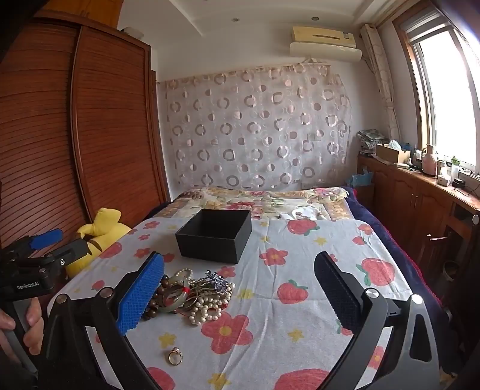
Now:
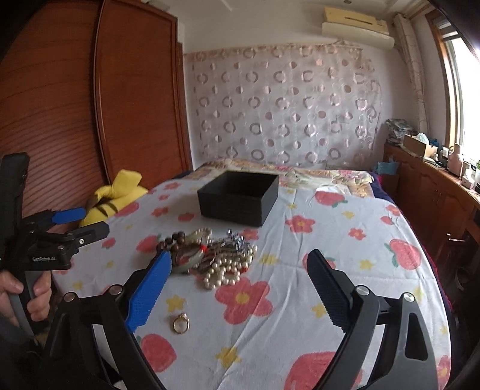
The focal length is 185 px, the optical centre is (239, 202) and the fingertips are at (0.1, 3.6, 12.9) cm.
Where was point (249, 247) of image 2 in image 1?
[227, 285]
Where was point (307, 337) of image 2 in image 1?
[286, 359]
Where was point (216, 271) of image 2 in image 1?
[199, 309]
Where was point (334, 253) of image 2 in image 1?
[307, 281]
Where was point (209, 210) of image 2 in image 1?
[188, 251]
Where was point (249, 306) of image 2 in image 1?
[231, 337]
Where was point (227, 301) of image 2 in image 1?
[212, 335]
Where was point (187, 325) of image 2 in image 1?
[181, 357]
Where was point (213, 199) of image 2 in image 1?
[191, 240]
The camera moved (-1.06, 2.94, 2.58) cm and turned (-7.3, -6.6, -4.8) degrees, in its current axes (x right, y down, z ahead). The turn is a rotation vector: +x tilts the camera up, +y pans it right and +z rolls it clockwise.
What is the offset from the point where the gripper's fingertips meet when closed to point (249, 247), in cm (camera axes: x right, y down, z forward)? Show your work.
Same point in image 1: (227, 285)
Lens distortion: too large to triangulate
Estimated depth ≈ 25.1 cm
Right of the camera = (x - centre x) * depth / focal length = (249 - 239) * 25.1 / 185 = 1.4 cm
Down from the camera = (y - centre y) * depth / focal length = (247 - 202) * 25.1 / 185 = 6.1 cm
From the fingertips = (right, down, depth) - fingertips = (1.4, 6.1, 25.1) - (0.1, 3.6, 12.9) = (1.3, 2.5, 12.2) cm
Would the fingertips close on that exact spot? no
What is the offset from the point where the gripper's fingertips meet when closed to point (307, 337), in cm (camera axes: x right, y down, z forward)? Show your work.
Same point in image 1: (286, 359)
Lens distortion: too large to triangulate
Estimated depth ≈ 14.1 cm
Right of the camera ≈ 6.9 cm
Down from the camera ≈ 13.7 cm
From the fingertips = (right, down, depth) - fingertips = (6.9, 13.7, 14.1) - (0.1, 3.6, 12.9) = (6.8, 10.1, 1.2) cm
Would the fingertips close on that exact spot? no
